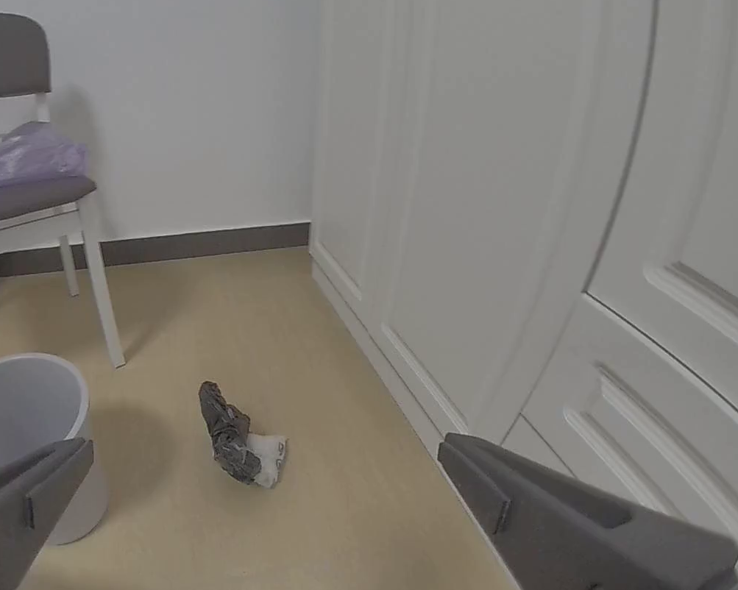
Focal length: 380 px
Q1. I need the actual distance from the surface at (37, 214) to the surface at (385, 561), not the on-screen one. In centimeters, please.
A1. around 80.7 centimeters

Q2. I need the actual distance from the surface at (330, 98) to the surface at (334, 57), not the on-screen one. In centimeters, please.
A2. around 10.0 centimeters

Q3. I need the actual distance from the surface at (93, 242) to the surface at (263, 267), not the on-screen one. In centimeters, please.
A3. around 65.1 centimeters

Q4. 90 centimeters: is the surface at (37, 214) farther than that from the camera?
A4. no

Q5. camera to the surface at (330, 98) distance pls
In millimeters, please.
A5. around 856 millimeters

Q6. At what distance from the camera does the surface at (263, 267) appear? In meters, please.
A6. around 1.204 meters

